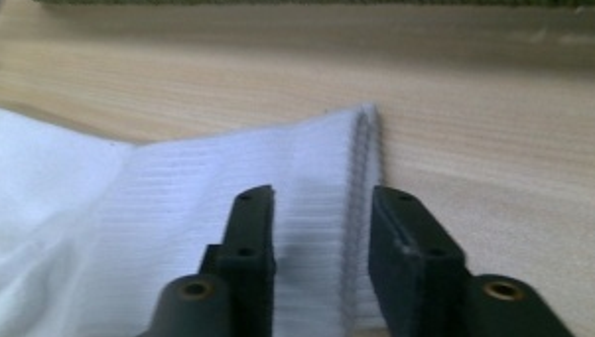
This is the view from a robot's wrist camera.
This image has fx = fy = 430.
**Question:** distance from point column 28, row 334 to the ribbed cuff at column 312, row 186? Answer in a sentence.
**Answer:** The distance separating point column 28, row 334 and the ribbed cuff at column 312, row 186 is roughly 122 mm.

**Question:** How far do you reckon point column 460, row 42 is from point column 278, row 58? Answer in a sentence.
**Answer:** Taking depth into account, point column 460, row 42 and point column 278, row 58 are 66 mm apart.

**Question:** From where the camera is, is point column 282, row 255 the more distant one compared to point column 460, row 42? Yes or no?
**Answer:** No.

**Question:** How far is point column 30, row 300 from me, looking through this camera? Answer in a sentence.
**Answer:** The camera sees point column 30, row 300 at a depth of 152 mm.

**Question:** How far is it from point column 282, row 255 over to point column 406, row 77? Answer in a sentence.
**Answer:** The actual distance between point column 282, row 255 and point column 406, row 77 is close to 75 mm.

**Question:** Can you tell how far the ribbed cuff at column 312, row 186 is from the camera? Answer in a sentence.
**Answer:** From the look of it, the ribbed cuff at column 312, row 186 is 116 mm from the camera.

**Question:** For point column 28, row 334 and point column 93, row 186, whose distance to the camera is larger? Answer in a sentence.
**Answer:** Seen from the camera, of point column 28, row 334 and point column 93, row 186 the further one is point column 93, row 186.

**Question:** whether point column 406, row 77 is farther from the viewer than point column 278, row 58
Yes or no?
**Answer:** No.

